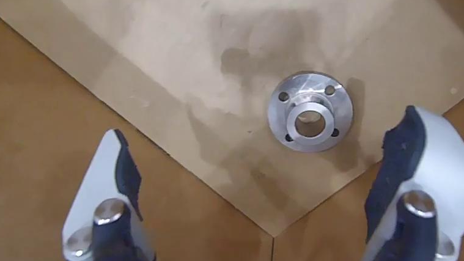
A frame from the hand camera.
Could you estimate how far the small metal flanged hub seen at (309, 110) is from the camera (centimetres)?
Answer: 18.7 centimetres
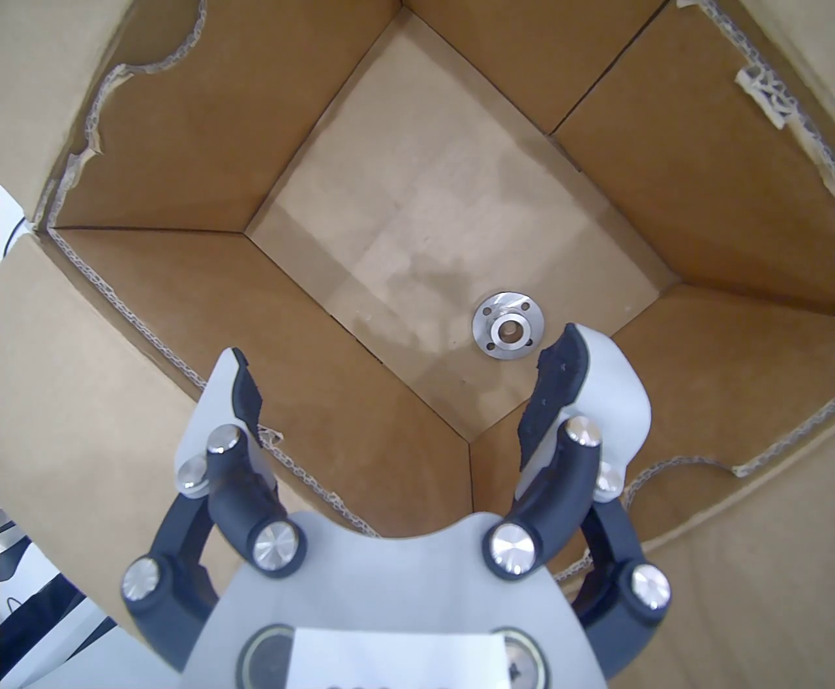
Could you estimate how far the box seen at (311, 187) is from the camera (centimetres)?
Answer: 25.6 centimetres
